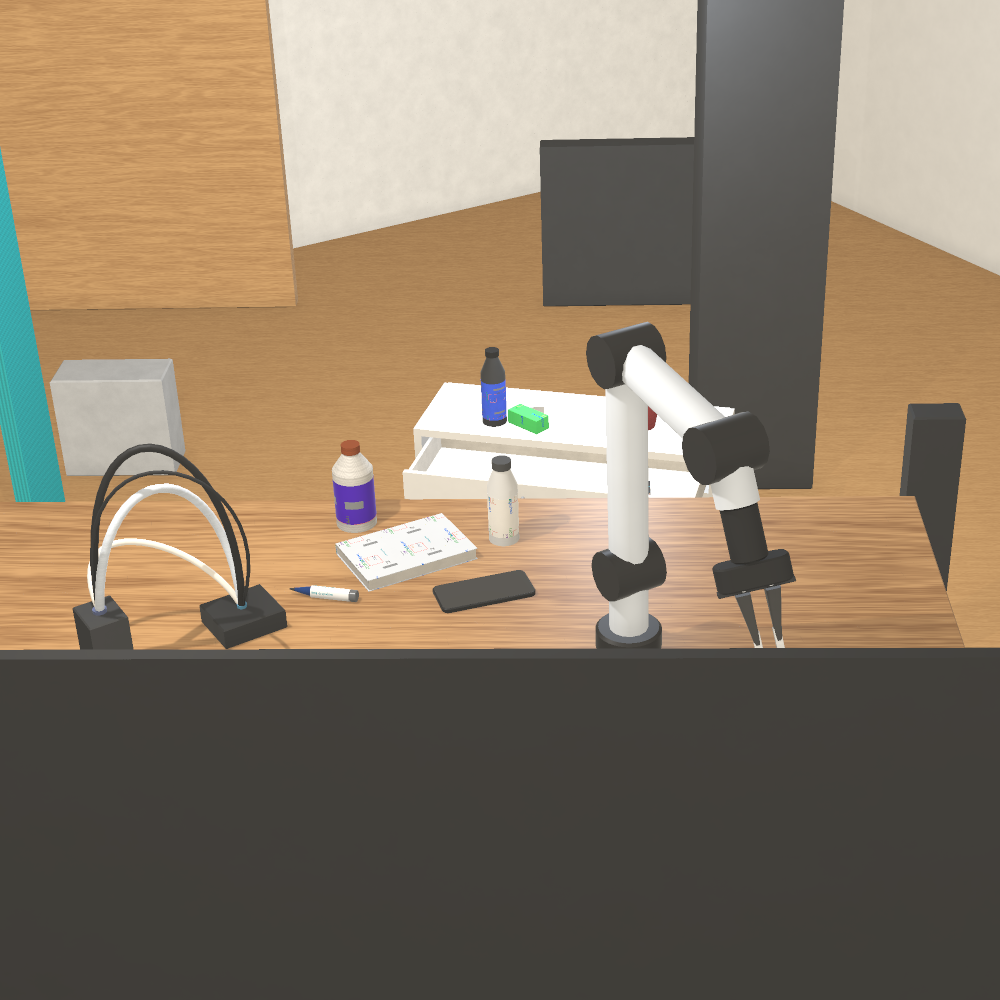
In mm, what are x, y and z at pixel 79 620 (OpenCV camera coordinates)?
(-584, 167, 2383)

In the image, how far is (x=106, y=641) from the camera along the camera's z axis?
2.37 m

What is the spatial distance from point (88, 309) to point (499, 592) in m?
3.30

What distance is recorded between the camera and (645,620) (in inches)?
94.88

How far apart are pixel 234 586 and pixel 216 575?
0.03 metres

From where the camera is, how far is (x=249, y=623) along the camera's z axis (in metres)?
2.48

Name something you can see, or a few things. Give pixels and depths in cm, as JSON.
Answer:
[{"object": "book", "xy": [406, 551], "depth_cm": 266.0}]

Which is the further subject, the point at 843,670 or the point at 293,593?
the point at 293,593

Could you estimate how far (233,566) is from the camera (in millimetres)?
2504

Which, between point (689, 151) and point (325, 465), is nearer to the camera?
point (325, 465)

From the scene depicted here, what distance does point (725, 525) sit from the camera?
207.7 cm

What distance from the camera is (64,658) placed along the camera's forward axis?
2.03 meters

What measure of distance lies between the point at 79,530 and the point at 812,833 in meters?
1.32

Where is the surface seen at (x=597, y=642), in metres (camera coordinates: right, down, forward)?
(0.138, 0.202, 2.431)

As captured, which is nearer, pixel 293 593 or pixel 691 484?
pixel 293 593

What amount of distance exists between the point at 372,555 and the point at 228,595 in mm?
240

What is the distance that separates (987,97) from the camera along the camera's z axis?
5.33 metres

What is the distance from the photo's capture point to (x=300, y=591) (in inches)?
101.92
